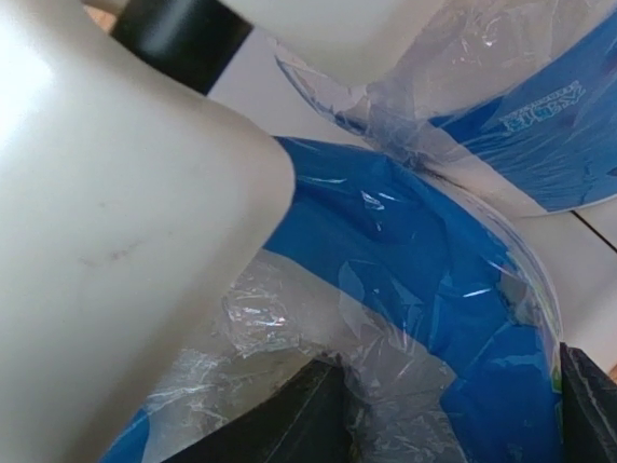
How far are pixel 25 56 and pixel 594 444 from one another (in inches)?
3.03

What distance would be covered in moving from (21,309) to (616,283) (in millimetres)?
197

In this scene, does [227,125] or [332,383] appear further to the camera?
[332,383]

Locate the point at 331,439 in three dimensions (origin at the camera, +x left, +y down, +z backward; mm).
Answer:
(-4, 36, -119)

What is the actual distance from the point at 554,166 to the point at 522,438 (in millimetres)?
92

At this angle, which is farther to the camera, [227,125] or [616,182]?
[616,182]

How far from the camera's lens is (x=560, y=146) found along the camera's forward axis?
168 mm

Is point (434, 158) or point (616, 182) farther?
point (616, 182)

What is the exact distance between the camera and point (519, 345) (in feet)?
0.363

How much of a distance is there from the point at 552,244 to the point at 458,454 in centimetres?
13.7

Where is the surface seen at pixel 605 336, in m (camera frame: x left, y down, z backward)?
(-0.099, 0.035, -0.217)

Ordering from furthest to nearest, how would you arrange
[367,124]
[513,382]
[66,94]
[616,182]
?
[616,182] > [367,124] > [513,382] > [66,94]

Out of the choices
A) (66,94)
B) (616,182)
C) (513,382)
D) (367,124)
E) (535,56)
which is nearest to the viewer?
(66,94)

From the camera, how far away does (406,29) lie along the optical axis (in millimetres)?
61

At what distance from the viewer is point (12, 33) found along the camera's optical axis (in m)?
0.063

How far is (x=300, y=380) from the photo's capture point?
12.5 cm

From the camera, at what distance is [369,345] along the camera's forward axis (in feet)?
0.392

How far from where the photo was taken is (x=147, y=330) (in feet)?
0.225

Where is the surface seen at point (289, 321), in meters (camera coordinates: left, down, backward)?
(0.003, 0.016, -0.126)

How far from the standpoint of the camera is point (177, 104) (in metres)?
0.065

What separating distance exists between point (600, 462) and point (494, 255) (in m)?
0.042

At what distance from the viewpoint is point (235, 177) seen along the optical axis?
0.065 metres
